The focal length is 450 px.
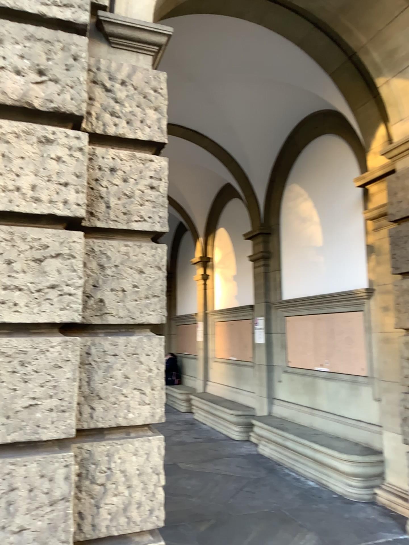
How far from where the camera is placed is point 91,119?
2369 mm

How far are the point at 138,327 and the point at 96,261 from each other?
410 millimetres

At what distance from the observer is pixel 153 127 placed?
99.2 inches

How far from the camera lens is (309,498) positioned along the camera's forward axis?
4.60 metres

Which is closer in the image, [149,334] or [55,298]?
[55,298]

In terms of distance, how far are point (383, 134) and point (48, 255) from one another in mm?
3666

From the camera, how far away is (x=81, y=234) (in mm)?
2295

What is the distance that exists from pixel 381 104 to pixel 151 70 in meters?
2.73

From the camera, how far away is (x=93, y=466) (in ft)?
7.11

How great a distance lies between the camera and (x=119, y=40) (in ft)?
8.47

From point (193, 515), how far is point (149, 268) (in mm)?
2998

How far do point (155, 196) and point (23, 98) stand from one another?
80cm

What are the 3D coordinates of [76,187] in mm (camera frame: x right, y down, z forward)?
(-623, -389, 2209)

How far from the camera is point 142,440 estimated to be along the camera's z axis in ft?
7.51

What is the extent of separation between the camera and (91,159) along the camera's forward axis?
231 centimetres

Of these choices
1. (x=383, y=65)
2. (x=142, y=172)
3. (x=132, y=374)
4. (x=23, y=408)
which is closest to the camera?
(x=23, y=408)

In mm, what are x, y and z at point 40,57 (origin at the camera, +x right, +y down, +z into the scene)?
(-801, -1027, 2211)

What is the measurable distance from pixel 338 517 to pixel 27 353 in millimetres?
3566

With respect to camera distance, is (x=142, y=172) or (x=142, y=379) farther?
(x=142, y=172)

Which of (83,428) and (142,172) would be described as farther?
(142,172)

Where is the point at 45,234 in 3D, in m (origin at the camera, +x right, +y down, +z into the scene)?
(-0.74, -0.15, 2.11)

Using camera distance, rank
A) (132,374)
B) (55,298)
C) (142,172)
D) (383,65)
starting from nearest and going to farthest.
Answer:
(55,298)
(132,374)
(142,172)
(383,65)

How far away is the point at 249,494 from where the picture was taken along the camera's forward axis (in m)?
4.72
